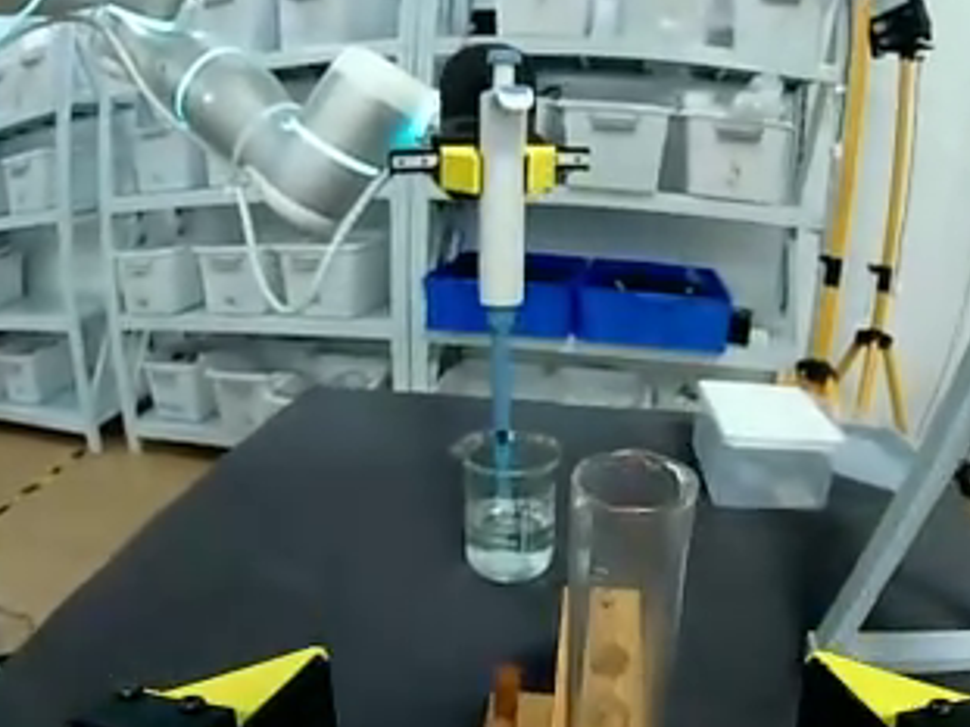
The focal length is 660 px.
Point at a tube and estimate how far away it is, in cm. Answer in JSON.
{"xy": [603, 650], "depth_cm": 11.2}
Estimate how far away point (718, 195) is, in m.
1.639
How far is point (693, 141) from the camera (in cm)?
157.2
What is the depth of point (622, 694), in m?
0.115
